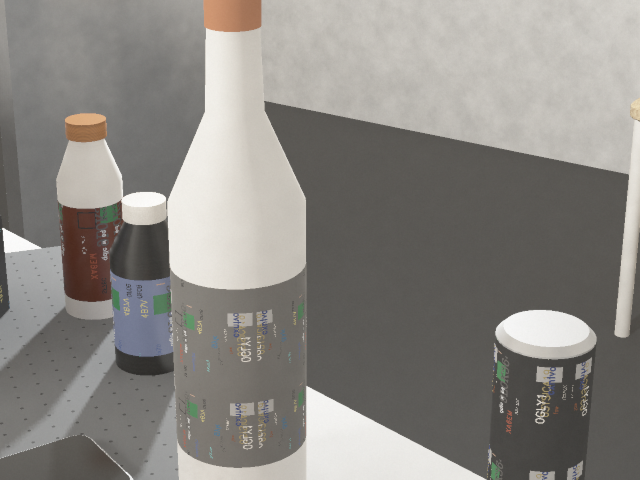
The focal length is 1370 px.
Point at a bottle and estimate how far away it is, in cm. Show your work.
Location: (88, 216)
Endpoints: (85, 113), (97, 319)
Span in the image = √((97 − 85)² + (319 − 113)²) = 206 px
True span ≈ 15.7 cm
Depth = focal length × true span / span in the image = 1370 × 15.7 / 206 = 104.4 cm
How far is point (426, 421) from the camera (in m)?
2.329
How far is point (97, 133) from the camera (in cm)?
100.0
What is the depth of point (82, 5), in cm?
267.6
